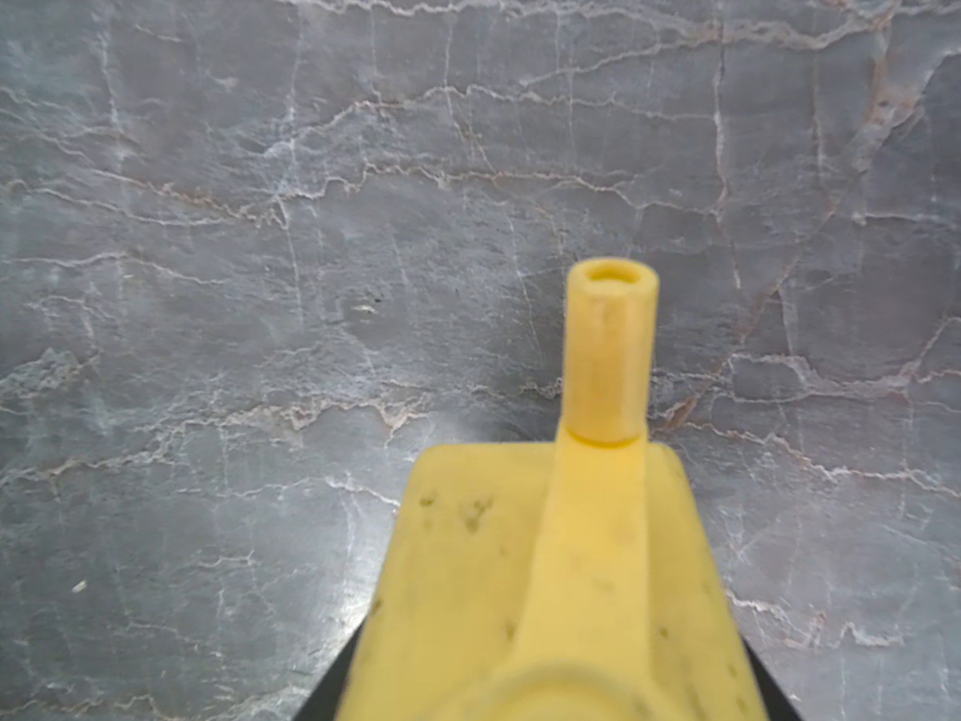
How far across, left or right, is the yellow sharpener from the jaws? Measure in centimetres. It's 0.8 centimetres to the right.
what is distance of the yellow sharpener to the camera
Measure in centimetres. I'd say 5.2 centimetres.
